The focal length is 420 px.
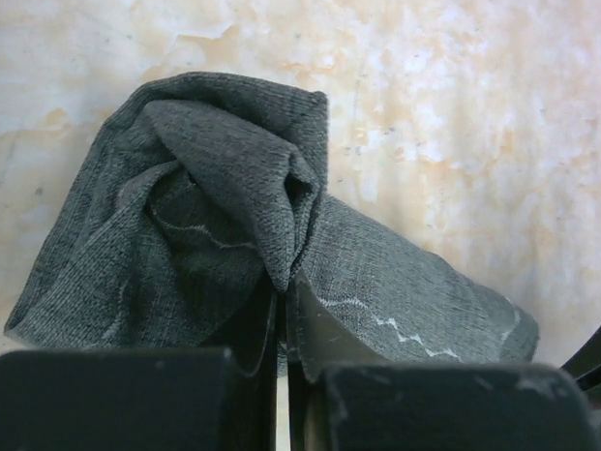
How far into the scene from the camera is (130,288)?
13.6 cm

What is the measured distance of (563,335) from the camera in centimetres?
33.6

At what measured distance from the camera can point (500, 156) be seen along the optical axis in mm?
288

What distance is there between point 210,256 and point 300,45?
0.368ft

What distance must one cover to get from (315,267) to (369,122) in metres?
0.090

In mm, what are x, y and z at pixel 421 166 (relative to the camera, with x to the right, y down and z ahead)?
(69, -34, 242)

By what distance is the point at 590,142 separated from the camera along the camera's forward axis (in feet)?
1.204

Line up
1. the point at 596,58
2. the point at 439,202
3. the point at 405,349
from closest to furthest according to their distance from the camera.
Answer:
the point at 405,349
the point at 439,202
the point at 596,58

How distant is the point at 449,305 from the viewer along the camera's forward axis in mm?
214

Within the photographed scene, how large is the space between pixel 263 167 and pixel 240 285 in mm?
44

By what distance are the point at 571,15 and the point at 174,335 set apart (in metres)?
0.399

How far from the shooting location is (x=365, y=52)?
8.56 inches

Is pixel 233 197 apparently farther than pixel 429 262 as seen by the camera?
No

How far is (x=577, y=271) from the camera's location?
1.149 feet

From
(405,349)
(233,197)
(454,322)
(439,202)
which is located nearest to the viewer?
(233,197)

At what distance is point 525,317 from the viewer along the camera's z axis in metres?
0.267

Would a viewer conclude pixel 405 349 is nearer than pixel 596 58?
Yes

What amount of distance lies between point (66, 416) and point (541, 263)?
13.75 inches

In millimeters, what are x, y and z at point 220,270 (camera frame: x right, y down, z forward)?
(-27, 15, 141)

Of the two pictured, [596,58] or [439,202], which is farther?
[596,58]

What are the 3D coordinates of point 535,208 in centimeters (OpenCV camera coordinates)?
(17.4, -1.3, 31.4)

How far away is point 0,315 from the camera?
12.7 cm

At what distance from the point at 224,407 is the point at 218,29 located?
17.0 cm
